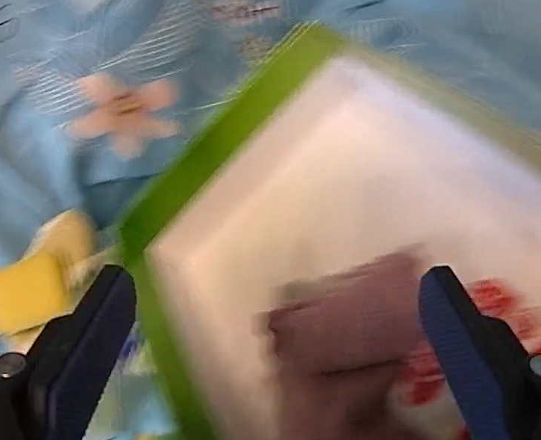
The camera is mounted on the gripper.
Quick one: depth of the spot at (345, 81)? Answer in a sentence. The distance from the camera to the spot at (345, 81) is 12.3 in.
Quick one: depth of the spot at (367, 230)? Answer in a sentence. The distance from the camera to the spot at (367, 230) is 10.5 in.
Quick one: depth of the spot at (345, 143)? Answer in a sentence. The distance from the camera to the spot at (345, 143) is 12.1 in.
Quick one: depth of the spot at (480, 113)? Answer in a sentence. The distance from the camera to the spot at (480, 113) is 6.8 in.
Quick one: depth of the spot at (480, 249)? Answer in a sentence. The distance from the camera to the spot at (480, 249) is 8.5 in.
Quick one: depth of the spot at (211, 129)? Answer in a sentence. The distance from the camera to the spot at (211, 129) is 11.6 in.
